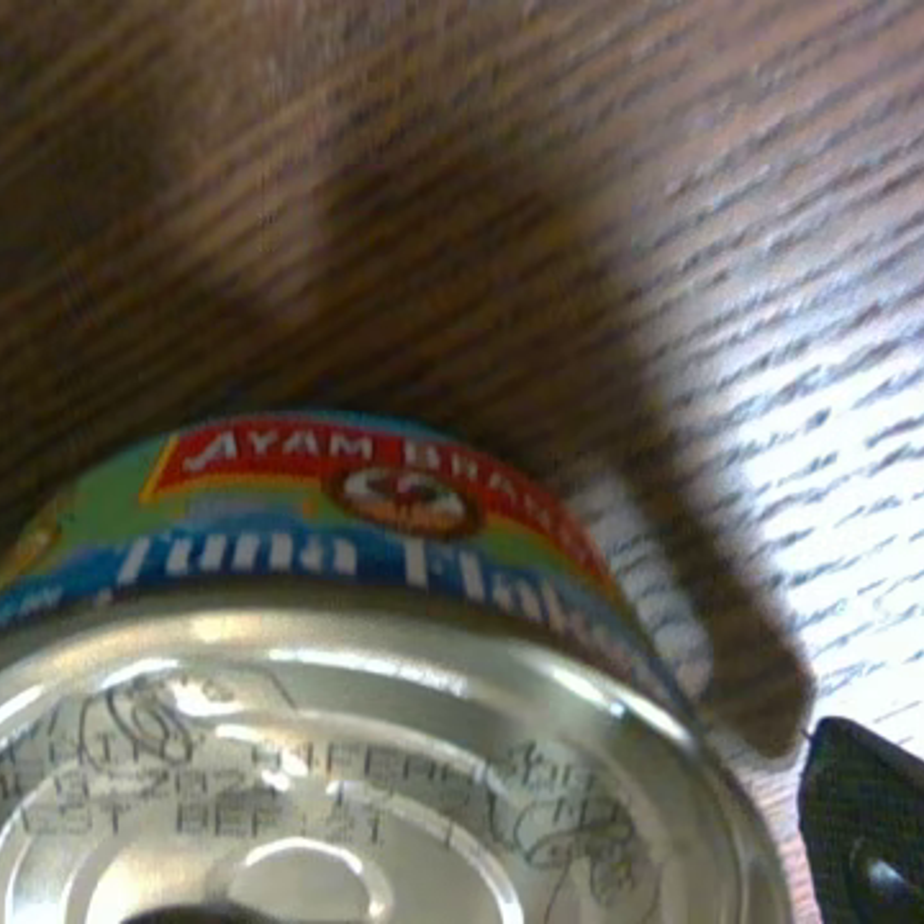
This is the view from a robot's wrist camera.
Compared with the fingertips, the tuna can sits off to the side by 0.005 m left.
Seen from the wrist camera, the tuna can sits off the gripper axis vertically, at 0.032 m up.
